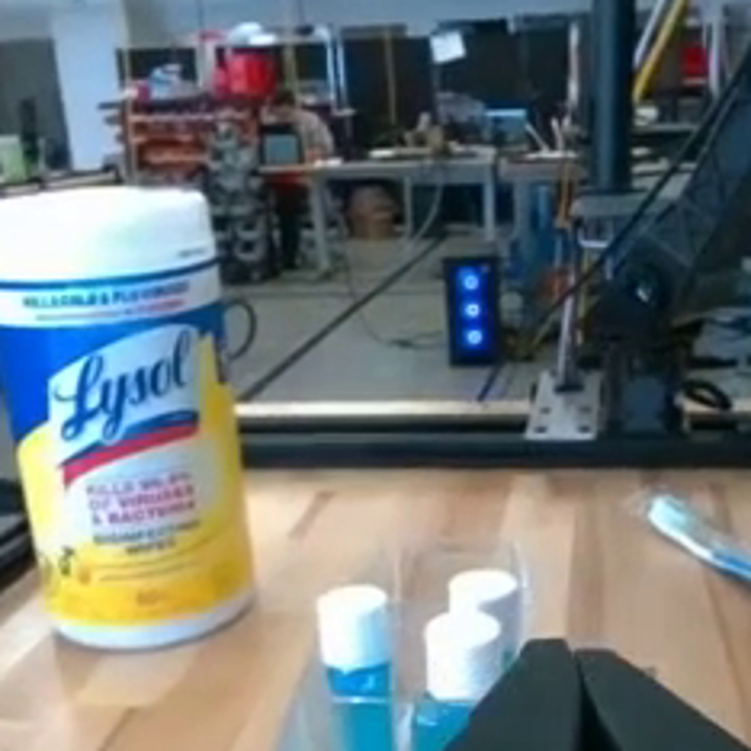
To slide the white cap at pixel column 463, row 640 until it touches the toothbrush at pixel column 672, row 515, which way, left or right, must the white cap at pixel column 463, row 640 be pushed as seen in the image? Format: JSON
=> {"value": "right"}
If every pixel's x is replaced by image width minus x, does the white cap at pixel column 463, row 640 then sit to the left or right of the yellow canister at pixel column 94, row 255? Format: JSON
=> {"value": "left"}
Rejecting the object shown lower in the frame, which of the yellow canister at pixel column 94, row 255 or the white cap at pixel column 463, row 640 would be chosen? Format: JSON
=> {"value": "the yellow canister"}
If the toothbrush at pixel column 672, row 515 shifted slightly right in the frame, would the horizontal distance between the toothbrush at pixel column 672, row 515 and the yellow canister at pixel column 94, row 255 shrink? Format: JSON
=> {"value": "no"}
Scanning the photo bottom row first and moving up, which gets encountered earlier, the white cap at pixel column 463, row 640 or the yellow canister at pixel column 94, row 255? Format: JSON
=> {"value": "the white cap"}
